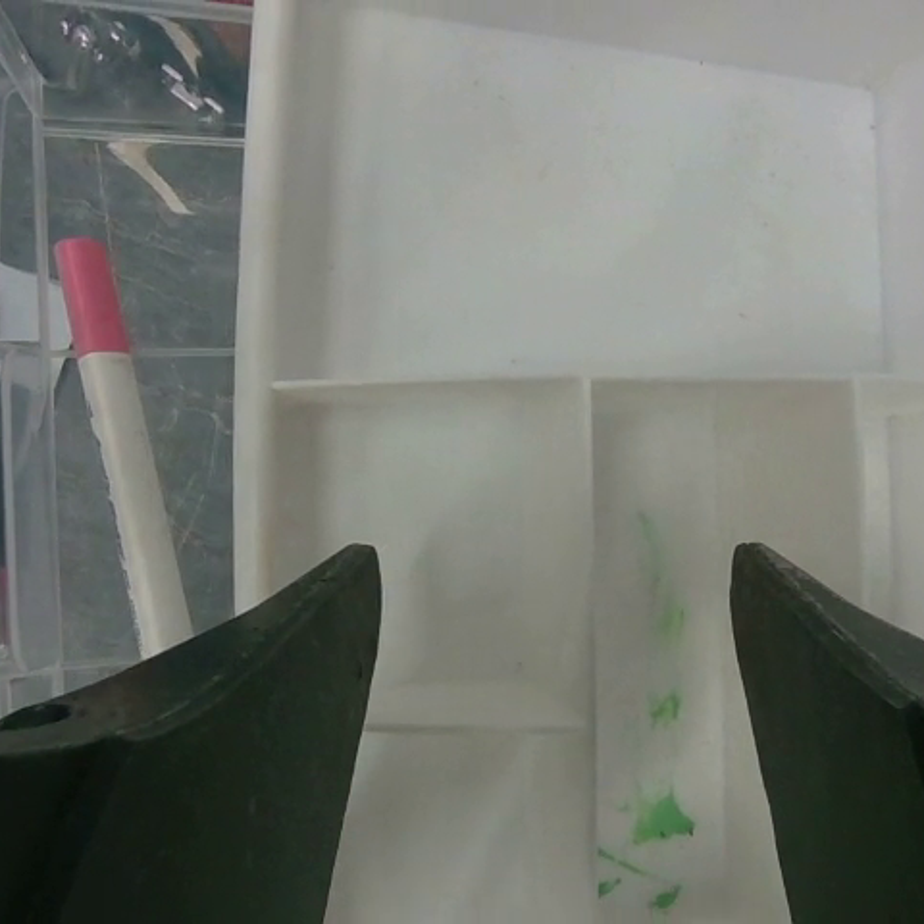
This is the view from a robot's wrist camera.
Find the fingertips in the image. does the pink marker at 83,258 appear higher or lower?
higher
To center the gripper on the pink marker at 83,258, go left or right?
left
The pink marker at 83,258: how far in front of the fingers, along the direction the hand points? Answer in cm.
9.7 centimeters
